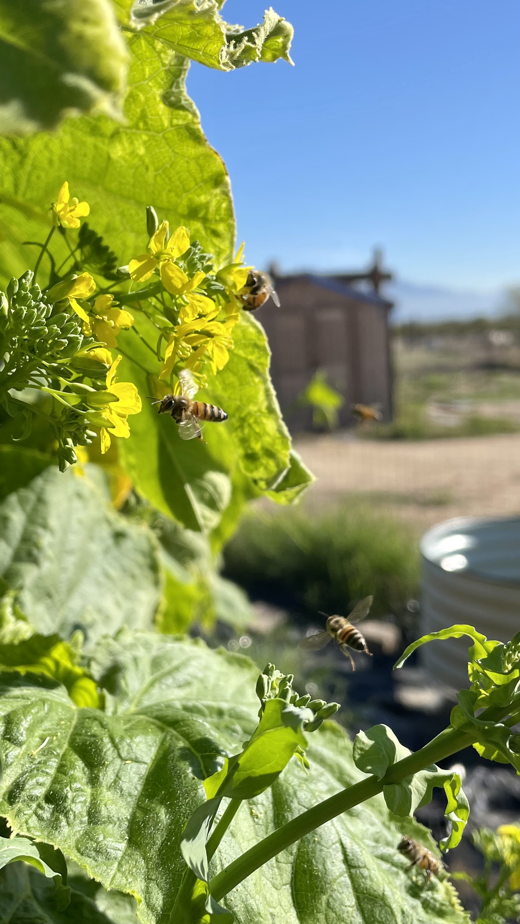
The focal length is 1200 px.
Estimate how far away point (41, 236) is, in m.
0.27
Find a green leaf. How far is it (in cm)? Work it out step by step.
Location: (413, 786)
Edge pixels: (356, 735), (465, 824)
Size in the image = sqrt((465 - 356)^2 + (824 - 735)^2) = 141 px
Actual size: about 2.8 cm
Distance from the camera = focal length * actual size / size in the image = 1200 * 2.8 / 141 = 23.8 cm
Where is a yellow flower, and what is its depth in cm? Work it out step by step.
Location: (118, 407)
Edge pixels: (104, 453), (121, 357)
Size in the image = sqrt((121 - 104)^2 + (453 - 357)^2) = 97 px
Actual size: about 2.0 cm
Distance from the camera = focal length * actual size / size in the image = 1200 * 2.0 / 97 = 24.7 cm
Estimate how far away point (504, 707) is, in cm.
24.0
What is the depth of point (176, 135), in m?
0.26
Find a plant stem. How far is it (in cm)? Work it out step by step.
Location: (336, 809)
Edge pixels: (210, 884), (473, 733)
Size in the image = sqrt((473 - 210)^2 + (884 - 733)^2) = 303 px
Actual size: about 6.1 cm
Distance from the camera = focal length * actual size / size in the image = 1200 * 6.1 / 303 = 24.2 cm
